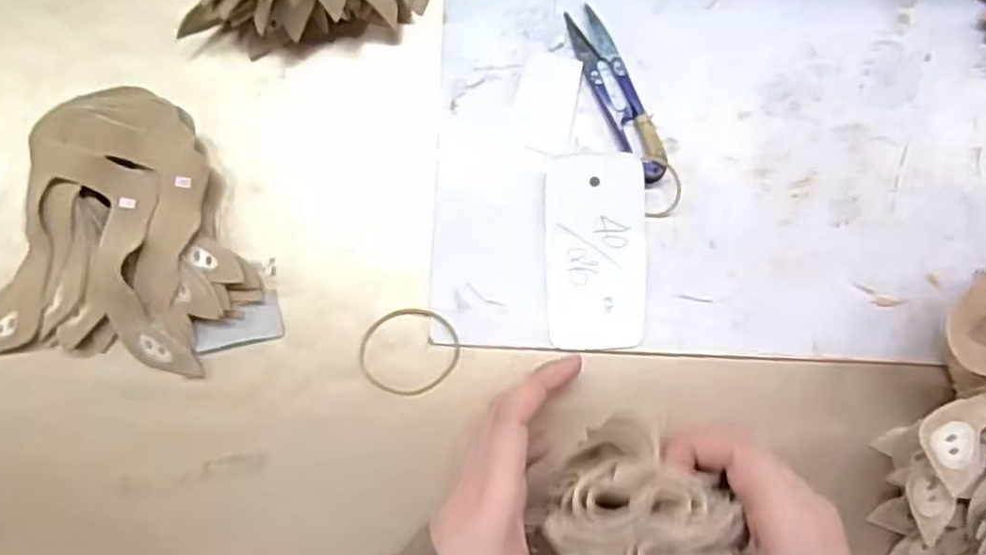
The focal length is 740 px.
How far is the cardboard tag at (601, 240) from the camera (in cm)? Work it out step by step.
Endpoints: (595, 154), (595, 351)
Actual size ~ 10.5 cm
Size in pixels = 351 - 154 = 197 px
Depth = focal length * actual size / size in pixels = 740 * 10.5 / 197 = 39.4 cm
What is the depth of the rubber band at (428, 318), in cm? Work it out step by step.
Endpoints: (357, 354), (461, 354)
Actual size ~ 5.5 cm
Size in pixels = 461 - 357 = 104 px
Depth = focal length * actual size / size in pixels = 740 * 5.5 / 104 = 39.1 cm
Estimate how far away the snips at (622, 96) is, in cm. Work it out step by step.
Endpoints: (567, 13), (651, 187)
Actual size ~ 10.5 cm
Size in pixels = sqrt((651 - 567)**2 + (187 - 13)**2) = 193 px
Depth = focal length * actual size / size in pixels = 740 * 10.5 / 193 = 40.3 cm
